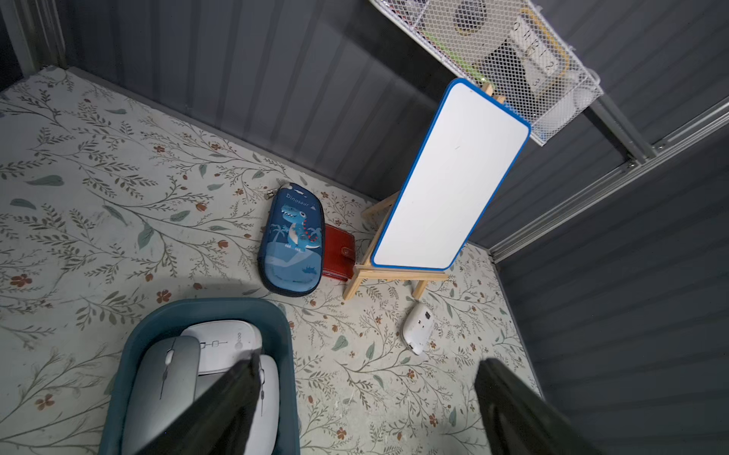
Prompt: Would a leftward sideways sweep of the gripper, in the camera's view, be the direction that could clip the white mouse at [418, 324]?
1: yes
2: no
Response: 2

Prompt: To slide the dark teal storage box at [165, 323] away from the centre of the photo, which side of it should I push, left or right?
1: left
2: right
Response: 2

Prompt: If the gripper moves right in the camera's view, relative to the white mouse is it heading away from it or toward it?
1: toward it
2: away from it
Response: 1

